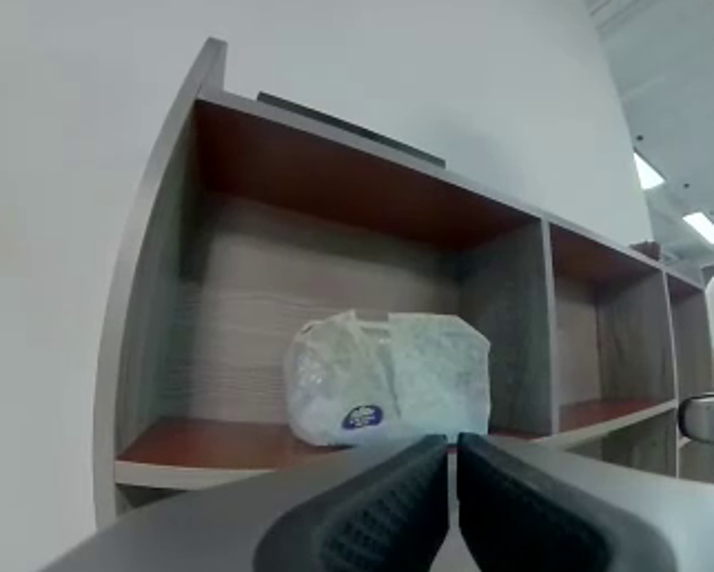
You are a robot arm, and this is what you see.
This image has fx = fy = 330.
[request] Depth estimate for the point at (708, 369), please.
(1) 41.7cm
(2) 70.5cm
[reply] 1
[request] Depth estimate for the point at (218, 80), please.
(1) 23.6cm
(2) 38.9cm
(3) 64.1cm
[reply] 1
[request] Depth estimate for the point at (205, 207), please.
(1) 31.3cm
(2) 71.1cm
(3) 47.1cm
(4) 20.7cm
[reply] 1
[request] Depth estimate for the point at (262, 154), please.
(1) 79.6cm
(2) 44.2cm
(3) 13.6cm
(4) 24.5cm
[reply] 4
